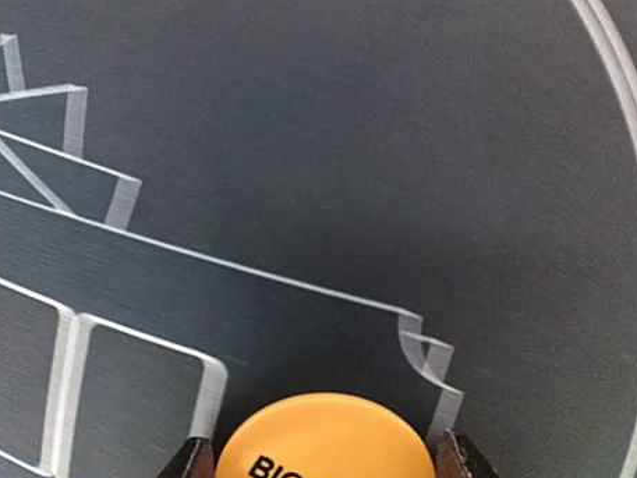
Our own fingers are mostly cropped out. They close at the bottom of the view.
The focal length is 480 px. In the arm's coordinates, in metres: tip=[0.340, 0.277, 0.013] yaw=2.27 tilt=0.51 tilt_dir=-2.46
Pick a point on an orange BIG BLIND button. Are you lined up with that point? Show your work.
Orange BIG BLIND button: at (326, 475)
Going straight down, the gripper lands at: (325, 461)
Error right in the picture ≈ 0.000 m
Error up in the picture ≈ -0.001 m
Picture right, in the arm's axes = (cos(yaw), sin(yaw)) = (cos(2.27), sin(2.27)) = (-0.644, 0.765)
Picture up, in the arm's axes = (-sin(yaw), cos(yaw)) = (-0.765, -0.644)
Move = error right × picture right + error up × picture up = 0.000 × (-0.644, 0.765) + (-0.001) × (-0.765, -0.644) = (0.001, 0.001) m
Target = tip + move = (0.340, 0.277) + (0.001, 0.001) = (0.341, 0.278) m
Length of the move = √(0.001² + 0.001²) = 0.001 m
Lined up (within 0.02 m)? 0.001 < 0.02, so yes
